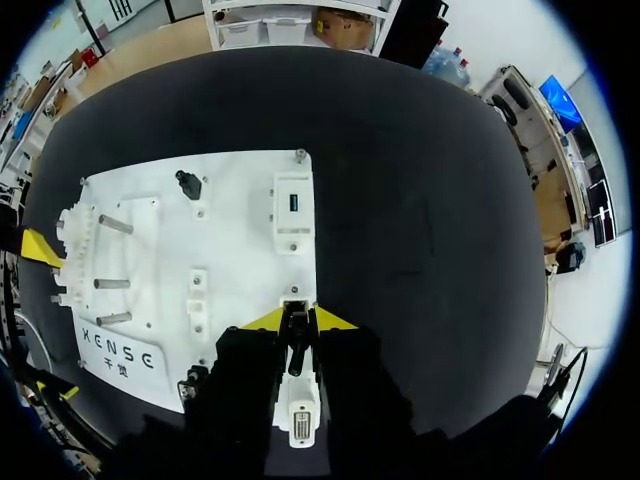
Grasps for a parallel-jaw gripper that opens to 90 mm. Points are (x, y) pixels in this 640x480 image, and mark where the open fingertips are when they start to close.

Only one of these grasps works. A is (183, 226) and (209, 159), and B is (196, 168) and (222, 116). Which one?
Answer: A

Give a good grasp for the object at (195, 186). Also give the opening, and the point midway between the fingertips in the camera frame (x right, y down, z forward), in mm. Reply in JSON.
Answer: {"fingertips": [[179, 192], [213, 190]], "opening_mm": 31, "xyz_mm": [-88, -34, 147]}

